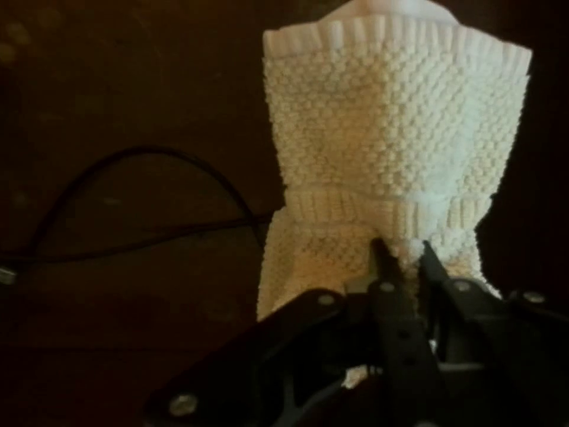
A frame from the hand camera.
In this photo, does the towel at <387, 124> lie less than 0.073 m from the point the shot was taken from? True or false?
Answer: False.
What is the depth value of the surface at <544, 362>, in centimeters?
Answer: Depth: 8.4 cm.
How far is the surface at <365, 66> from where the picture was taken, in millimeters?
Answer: 150 mm, roughly.
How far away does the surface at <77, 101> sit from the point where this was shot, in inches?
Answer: Somewhere near 12.8 in.
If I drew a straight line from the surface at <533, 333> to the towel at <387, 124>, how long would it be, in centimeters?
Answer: ~8.4 cm
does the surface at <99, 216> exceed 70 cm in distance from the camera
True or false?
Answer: False.
